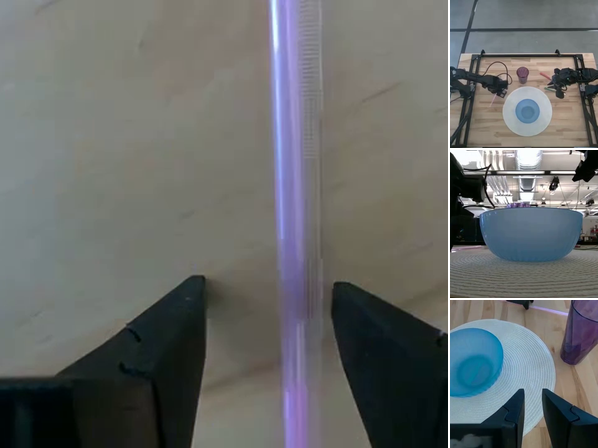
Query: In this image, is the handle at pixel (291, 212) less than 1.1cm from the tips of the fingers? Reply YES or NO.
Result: NO
